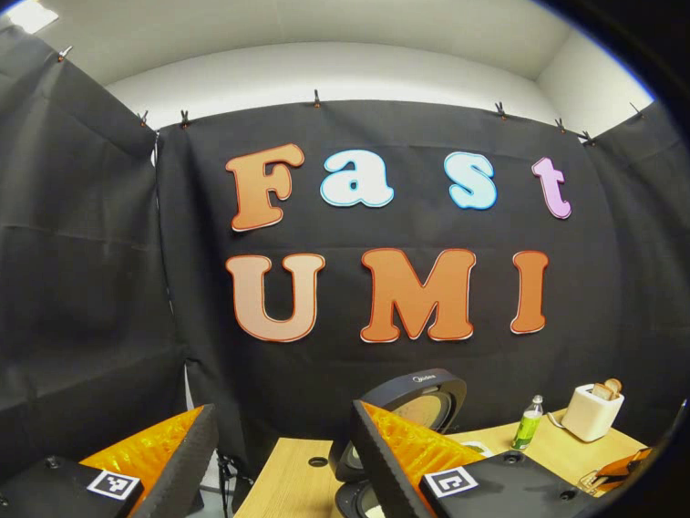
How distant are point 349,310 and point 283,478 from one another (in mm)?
601

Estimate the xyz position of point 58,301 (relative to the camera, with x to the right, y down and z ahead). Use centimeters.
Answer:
(-60.7, 9.1, 39.5)

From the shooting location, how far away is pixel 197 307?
3.021 feet

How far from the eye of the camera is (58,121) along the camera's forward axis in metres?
0.380

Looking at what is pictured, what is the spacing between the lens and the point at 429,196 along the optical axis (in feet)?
3.110

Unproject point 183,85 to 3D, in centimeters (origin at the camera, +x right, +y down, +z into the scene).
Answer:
(-70.6, -100.6, 103.0)

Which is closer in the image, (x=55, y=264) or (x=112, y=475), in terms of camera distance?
(x=112, y=475)

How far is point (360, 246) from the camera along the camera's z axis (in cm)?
92.2

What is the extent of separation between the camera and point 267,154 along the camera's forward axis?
0.966 metres

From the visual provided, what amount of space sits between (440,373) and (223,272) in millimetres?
808

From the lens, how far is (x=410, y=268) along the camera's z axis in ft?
2.977

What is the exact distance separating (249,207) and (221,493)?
1462 mm

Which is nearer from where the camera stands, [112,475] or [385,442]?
[112,475]

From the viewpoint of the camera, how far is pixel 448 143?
977 mm

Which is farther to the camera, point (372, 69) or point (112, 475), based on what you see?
point (372, 69)

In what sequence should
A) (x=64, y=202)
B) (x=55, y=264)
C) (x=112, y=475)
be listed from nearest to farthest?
1. (x=112, y=475)
2. (x=55, y=264)
3. (x=64, y=202)

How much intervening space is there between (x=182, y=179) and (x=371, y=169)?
2.309ft

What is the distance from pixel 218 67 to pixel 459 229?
1.358 metres

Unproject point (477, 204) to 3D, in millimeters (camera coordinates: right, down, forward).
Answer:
(473, -219, 941)

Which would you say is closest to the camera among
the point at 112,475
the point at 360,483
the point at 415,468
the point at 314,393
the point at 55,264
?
the point at 112,475

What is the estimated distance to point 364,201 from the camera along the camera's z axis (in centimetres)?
94.4

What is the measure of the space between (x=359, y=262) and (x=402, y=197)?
288 mm

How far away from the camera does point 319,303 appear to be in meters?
0.906
